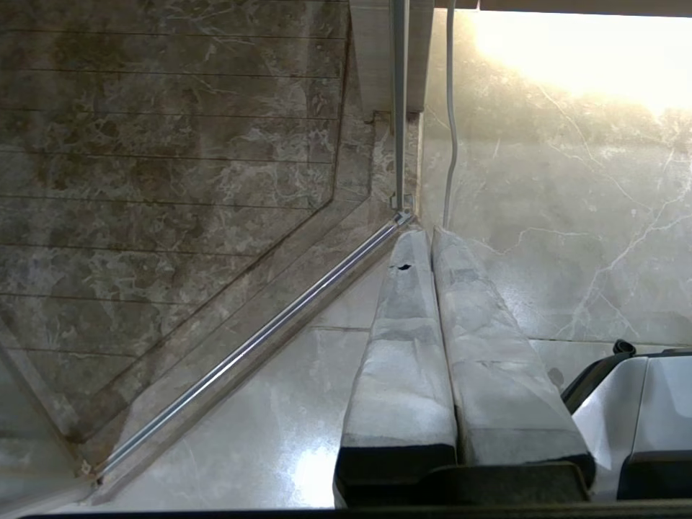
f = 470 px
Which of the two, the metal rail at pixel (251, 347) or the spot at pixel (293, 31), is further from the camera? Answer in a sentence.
Out of the metal rail at pixel (251, 347) and the spot at pixel (293, 31), the one further from the camera is the spot at pixel (293, 31).

